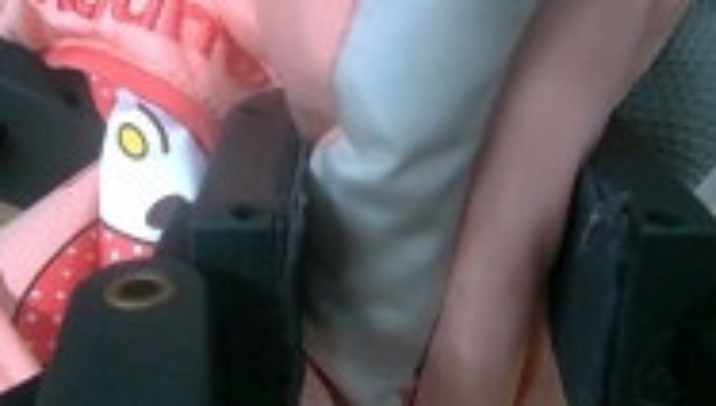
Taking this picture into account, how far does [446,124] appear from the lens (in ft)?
0.250

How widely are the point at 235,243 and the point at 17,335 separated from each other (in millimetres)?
30

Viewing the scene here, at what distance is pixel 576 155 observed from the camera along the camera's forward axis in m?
0.085

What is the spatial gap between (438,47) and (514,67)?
1.2cm

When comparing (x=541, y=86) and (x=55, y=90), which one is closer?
(x=541, y=86)

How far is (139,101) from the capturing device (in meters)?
0.106

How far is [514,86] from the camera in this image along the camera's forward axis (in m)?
0.081

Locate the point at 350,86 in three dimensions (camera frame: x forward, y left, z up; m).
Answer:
(0.076, 0.001, 0.011)

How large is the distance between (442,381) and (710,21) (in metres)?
0.061

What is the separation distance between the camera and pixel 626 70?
0.278 feet

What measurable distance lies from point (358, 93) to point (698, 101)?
2.19 inches

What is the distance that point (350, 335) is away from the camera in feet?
0.289

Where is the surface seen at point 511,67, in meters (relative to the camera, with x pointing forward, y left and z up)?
(0.081, -0.015, 0.013)

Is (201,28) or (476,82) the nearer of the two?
(476,82)

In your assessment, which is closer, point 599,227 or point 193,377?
point 193,377

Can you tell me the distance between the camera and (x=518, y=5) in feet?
0.238

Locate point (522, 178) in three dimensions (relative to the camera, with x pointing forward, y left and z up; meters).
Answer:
(0.084, -0.016, 0.003)

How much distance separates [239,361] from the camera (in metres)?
0.076

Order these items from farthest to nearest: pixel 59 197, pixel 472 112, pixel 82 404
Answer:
pixel 59 197 → pixel 472 112 → pixel 82 404

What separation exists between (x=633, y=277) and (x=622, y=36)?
0.078 feet

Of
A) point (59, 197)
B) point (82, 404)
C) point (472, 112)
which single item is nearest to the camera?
point (82, 404)

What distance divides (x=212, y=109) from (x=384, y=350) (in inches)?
1.65

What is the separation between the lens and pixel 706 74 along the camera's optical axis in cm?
10.9
